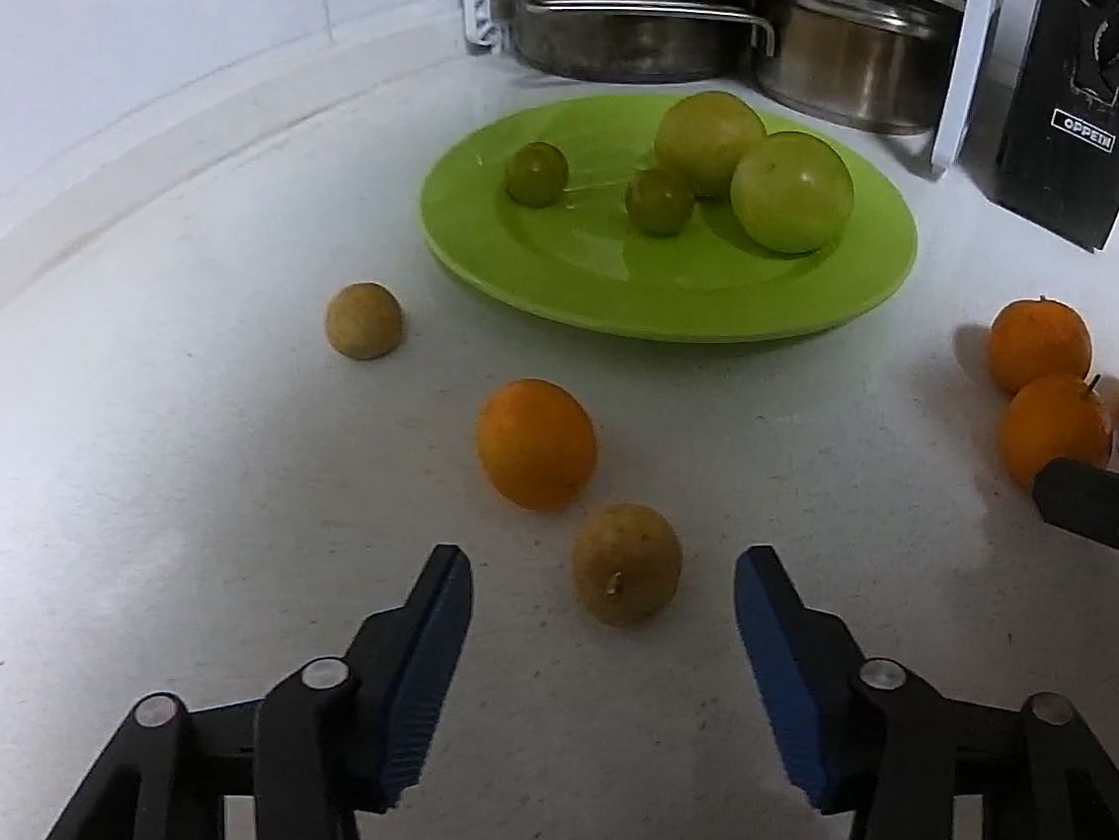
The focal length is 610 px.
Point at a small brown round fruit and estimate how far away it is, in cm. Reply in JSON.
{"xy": [628, 550], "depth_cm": 13.0}
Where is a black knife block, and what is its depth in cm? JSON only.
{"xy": [1079, 122], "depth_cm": 24.1}
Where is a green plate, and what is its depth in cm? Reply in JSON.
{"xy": [573, 260], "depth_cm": 23.5}
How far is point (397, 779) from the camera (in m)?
0.06
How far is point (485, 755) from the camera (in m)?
0.12
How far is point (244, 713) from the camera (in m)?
0.07
